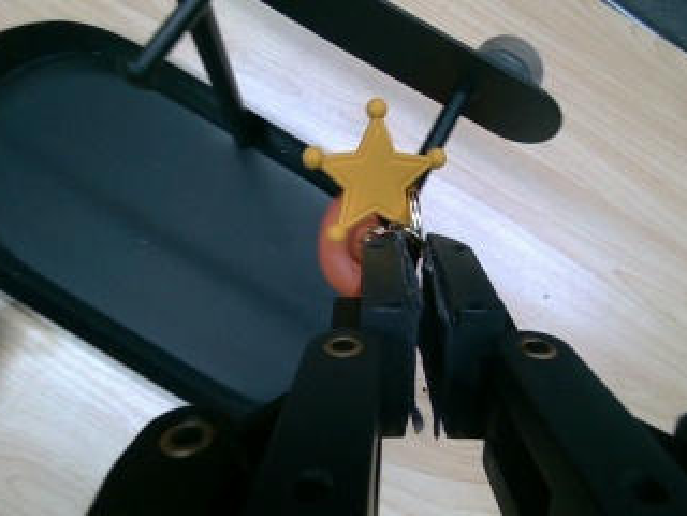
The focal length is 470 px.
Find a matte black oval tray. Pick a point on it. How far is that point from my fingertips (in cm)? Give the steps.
Where the fingertips would meet: pixel (411, 293), depth: about 11.2 cm
Matte black oval tray: pixel (99, 201), depth: about 27.8 cm
Forward = object depth - fingertip depth = 27.8 - 11.2 = 16.6 cm
Right of the fingertips: about -17.3 cm
Down from the fingertips: about -4.3 cm
Straight-line distance = sqrt(forward^2 + right^2 + down^2) = sqrt(16.6^2 + (-17.3)^2 + (-4.3)^2) = 24.4 cm
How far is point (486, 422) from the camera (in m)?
0.082
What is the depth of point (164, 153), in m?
0.285
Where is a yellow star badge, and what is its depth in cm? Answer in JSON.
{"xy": [374, 173], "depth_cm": 12.3}
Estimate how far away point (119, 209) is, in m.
0.278
